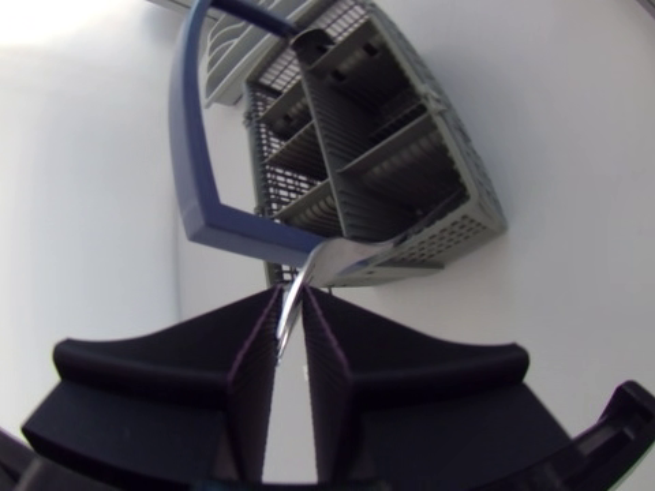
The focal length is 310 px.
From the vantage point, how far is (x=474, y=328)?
0.22 m

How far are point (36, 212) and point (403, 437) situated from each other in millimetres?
728

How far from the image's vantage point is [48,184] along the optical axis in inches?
18.05

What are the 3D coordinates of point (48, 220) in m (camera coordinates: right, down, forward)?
(-0.573, -0.040, 0.446)

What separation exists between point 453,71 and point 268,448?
0.51 metres

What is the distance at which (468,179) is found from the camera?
0.466 ft

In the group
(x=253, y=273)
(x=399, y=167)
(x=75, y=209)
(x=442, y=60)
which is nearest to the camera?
(x=399, y=167)

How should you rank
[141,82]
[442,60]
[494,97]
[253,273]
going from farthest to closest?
[141,82], [253,273], [442,60], [494,97]

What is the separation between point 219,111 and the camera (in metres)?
0.59

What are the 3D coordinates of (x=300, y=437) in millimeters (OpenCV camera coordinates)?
(-26, 238, 330)

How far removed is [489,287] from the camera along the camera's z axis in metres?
0.22

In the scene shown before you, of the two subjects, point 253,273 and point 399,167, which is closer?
point 399,167

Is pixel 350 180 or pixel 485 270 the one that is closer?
pixel 350 180

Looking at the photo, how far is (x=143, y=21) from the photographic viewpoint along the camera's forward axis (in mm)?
788

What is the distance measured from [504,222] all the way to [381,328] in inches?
7.34

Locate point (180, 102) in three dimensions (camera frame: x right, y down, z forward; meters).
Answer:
(-0.058, -0.057, 0.105)

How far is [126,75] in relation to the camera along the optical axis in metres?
0.68

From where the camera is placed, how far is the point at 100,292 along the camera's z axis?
499mm

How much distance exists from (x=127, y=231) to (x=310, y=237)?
632 millimetres

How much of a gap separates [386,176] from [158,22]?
125.2cm

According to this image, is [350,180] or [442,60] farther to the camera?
[442,60]

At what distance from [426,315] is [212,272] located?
39.3 centimetres

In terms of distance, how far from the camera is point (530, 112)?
0.20 meters
